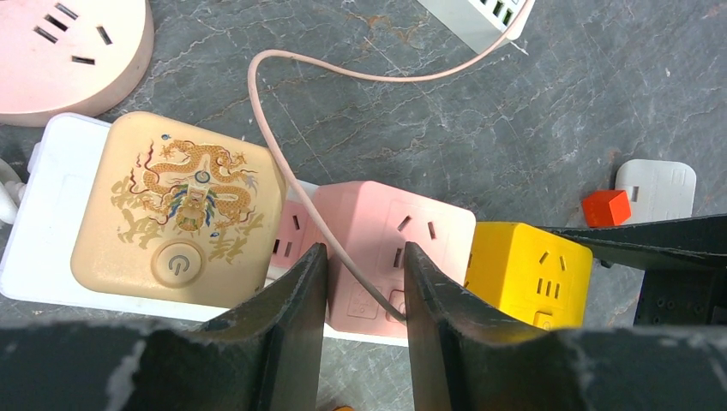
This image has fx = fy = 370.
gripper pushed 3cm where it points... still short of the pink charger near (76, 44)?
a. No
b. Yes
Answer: b
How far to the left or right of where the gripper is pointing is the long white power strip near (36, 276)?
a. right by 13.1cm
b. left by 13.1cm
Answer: b
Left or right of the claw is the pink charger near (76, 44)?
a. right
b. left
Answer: b
